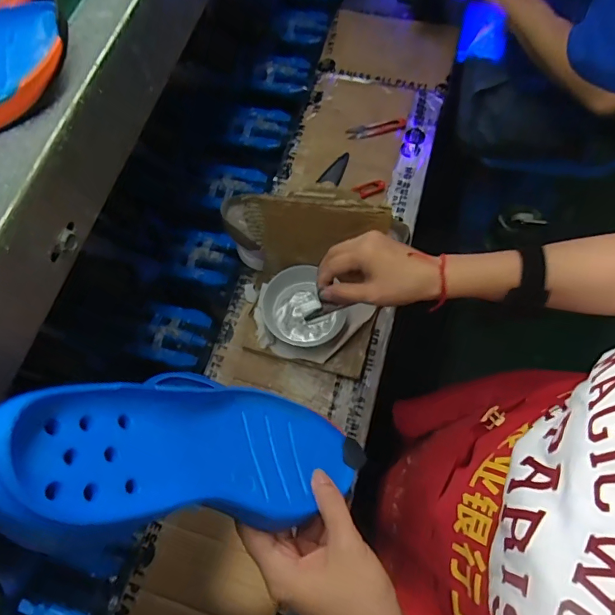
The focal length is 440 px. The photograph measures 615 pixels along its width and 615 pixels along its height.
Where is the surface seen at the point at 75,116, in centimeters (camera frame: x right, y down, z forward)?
(-16.3, -13.4, 30.9)

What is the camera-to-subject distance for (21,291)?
308mm

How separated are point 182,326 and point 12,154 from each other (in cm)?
41.3

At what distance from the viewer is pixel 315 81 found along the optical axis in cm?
81.9

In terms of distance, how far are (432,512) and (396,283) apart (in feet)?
0.76

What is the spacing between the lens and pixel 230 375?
606 millimetres

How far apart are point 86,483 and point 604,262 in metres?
0.41

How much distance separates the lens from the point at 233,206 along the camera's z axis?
638 mm

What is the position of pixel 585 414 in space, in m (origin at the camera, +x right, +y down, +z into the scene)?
(0.157, 0.061, 0.250)

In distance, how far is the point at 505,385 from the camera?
1.892ft

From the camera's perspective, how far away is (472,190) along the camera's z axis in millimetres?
1066

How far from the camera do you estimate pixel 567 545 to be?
22.1 cm

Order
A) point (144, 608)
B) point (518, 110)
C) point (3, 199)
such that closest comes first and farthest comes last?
point (3, 199) < point (144, 608) < point (518, 110)

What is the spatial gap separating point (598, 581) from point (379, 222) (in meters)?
0.40

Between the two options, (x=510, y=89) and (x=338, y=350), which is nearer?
(x=338, y=350)

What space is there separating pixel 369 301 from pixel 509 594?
258 mm

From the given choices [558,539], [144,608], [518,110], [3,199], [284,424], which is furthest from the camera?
[518,110]

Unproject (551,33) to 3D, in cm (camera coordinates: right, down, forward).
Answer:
(36.7, -41.2, 66.4)

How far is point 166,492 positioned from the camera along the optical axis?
0.25 metres

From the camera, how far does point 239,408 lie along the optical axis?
0.32m

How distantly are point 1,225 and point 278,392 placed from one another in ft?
1.30

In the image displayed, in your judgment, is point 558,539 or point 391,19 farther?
point 391,19
